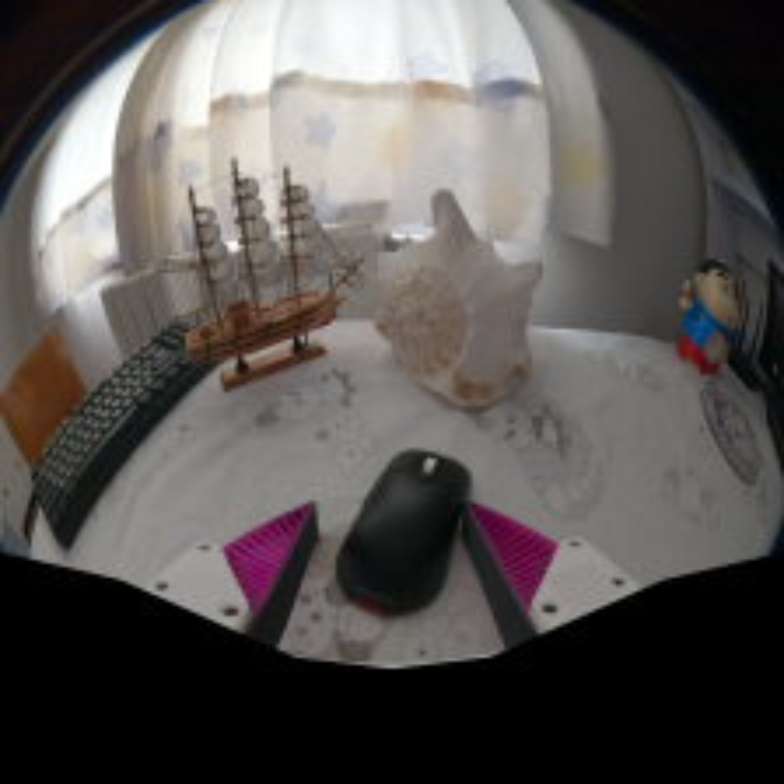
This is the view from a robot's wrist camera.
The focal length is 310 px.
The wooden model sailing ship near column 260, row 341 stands 20.0 centimetres high.
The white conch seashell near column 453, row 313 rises 16.1 centimetres from the work surface.
